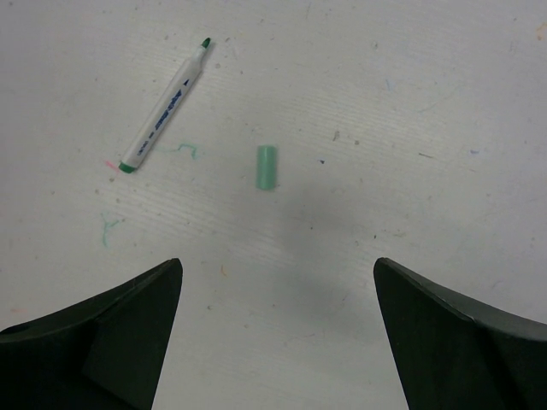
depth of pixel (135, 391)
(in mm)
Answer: 102 millimeters
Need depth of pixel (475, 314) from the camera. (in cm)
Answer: 8.4 centimeters
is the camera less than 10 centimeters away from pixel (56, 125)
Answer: no
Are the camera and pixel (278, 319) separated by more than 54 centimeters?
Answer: no
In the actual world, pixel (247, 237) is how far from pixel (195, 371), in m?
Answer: 0.120 meters
